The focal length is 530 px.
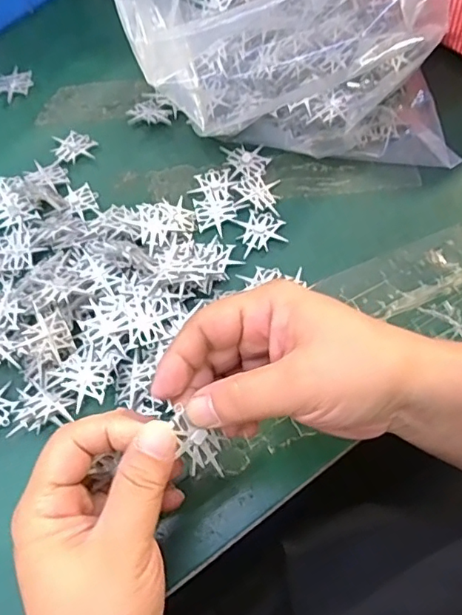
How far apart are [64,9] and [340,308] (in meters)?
0.430

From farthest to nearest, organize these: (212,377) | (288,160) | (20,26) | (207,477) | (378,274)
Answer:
(20,26)
(288,160)
(378,274)
(207,477)
(212,377)

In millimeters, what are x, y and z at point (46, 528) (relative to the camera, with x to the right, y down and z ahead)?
(-75, 90, 215)

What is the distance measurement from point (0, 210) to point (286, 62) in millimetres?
231

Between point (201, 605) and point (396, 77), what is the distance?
388 millimetres

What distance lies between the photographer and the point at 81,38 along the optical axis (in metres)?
0.477

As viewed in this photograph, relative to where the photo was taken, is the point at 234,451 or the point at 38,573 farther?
the point at 234,451

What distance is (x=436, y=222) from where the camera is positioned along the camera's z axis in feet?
1.252

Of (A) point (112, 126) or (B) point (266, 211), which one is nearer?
(B) point (266, 211)

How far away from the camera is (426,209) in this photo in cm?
38.5

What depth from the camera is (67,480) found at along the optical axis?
0.744 feet

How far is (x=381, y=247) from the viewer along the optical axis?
373 mm

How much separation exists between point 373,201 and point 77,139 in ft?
0.768

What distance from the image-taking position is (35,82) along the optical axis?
1.501 ft

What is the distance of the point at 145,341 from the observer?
12.98 inches

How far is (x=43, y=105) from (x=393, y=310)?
0.328 metres

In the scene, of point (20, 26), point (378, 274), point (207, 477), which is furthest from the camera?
point (20, 26)

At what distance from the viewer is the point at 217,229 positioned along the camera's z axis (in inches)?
14.92

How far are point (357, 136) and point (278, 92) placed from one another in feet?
0.230

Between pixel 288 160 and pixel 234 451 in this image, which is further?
pixel 288 160

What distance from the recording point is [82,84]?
1.489ft

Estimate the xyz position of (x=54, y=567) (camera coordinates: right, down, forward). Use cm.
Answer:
(-6.9, 10.2, 20.7)

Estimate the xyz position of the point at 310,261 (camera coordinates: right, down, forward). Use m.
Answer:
(0.055, -0.032, 0.370)
